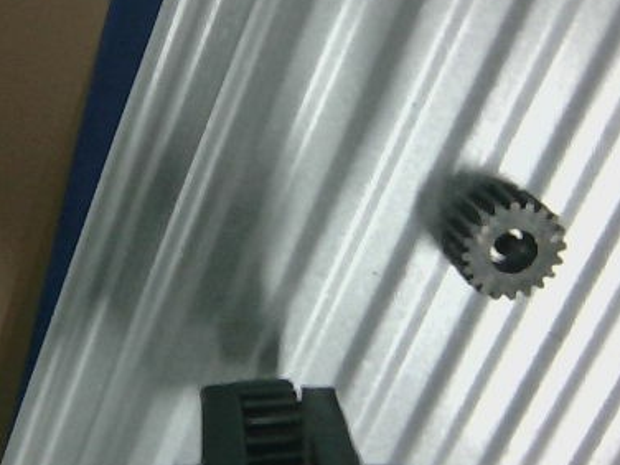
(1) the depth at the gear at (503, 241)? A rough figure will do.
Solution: 15 cm
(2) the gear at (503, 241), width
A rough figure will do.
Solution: 2 cm
